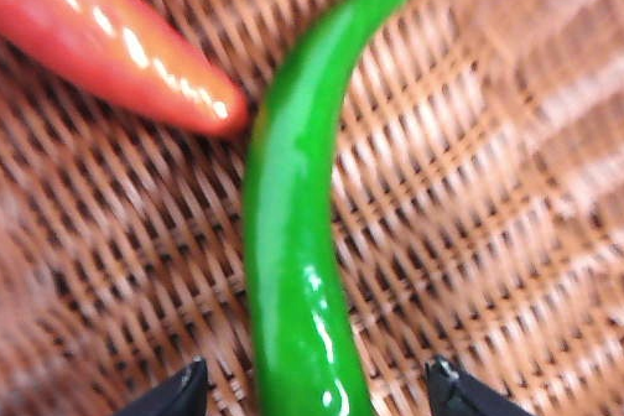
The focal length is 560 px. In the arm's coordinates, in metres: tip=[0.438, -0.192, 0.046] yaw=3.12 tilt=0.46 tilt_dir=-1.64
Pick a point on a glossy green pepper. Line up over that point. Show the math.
Glossy green pepper: pixel (305, 325)
Where the gripper would land: (319, 376)
Offset right in the picture ≈ -0.003 m
Offset up in the picture ≈ 0.013 m
Picture right, in the arm's axes = (cos(yaw), sin(yaw)) = (cos(3.12), sin(3.12)) = (-1.000, 0.022)
Picture up, in the arm's axes = (-sin(yaw), cos(yaw)) = (-0.022, -1.000)
Move = offset right × picture right + offset up × picture up = -0.003 × (-1.000, 0.022) + 0.013 × (-0.022, -1.000) = (0.003, -0.013) m
Target = tip + move = (0.438, -0.192) + (0.003, -0.013) = (0.441, -0.205) m
Distance to move = √(0.003² + (-0.013)²) = 0.013 m
Lined up before the move (within 0.02 m)? 0.013 < 0.02, so yes
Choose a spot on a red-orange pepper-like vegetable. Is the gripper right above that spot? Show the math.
Red-orange pepper-like vegetable: pixel (89, 35)
Where the gripper would land: (319, 376)
Offset right in the picture ≈ -0.051 m
Offset up in the picture ≈ 0.077 m
Picture right, in the arm's axes = (cos(yaw), sin(yaw)) = (cos(3.12), sin(3.12)) = (-1.000, 0.022)
Picture up, in the arm's axes = (-sin(yaw), cos(yaw)) = (-0.022, -1.000)
Move = offset right × picture right + offset up × picture up = -0.051 × (-1.000, 0.022) + 0.077 × (-0.022, -1.000) = (0.049, -0.078) m
Target = tip + move = (0.438, -0.192) + (0.049, -0.078) = (0.487, -0.270) m
Distance to move = √(0.049² + (-0.078)²) = 0.092 m
Lined up (within 0.02 m)? 0.092 ≥ 0.02, so no
